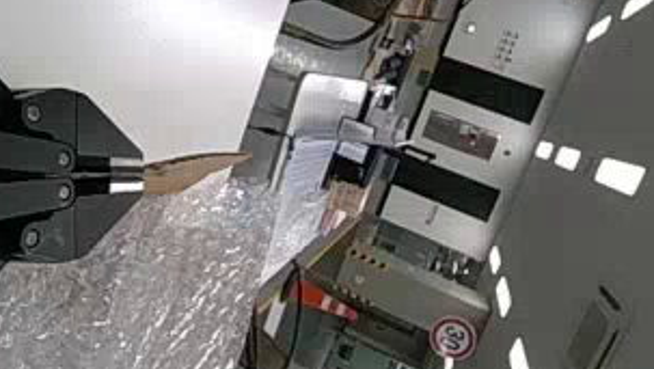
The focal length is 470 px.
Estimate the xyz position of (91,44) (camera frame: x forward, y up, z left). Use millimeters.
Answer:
(304, 92, 154)

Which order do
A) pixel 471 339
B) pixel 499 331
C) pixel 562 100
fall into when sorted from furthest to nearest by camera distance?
pixel 562 100
pixel 499 331
pixel 471 339

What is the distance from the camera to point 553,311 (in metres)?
4.95

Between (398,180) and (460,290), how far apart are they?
9.661ft

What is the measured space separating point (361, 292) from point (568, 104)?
4999 millimetres

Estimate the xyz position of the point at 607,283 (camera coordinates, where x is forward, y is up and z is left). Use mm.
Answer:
(4003, -858, -2422)

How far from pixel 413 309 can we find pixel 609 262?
4378 millimetres

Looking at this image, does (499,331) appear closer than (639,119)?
No

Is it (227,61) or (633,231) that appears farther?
(633,231)

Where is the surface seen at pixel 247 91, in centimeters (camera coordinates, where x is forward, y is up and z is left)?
(52.2, 10.4, 8.9)

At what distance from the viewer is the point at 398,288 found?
815.0 cm

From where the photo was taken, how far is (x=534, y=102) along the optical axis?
9297 mm

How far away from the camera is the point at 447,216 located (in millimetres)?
10086

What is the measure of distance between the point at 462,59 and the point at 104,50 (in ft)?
32.77

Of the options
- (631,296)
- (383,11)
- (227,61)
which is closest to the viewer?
(227,61)

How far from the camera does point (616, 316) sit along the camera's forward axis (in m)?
3.62

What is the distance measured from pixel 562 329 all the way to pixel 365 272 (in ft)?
13.26

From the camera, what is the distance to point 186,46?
1.298ft

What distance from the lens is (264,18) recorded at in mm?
494

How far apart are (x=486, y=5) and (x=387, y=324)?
7.24 metres

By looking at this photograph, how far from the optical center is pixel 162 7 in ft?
1.15

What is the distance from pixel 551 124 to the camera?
9094 millimetres

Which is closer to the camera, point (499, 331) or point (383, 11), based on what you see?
point (383, 11)
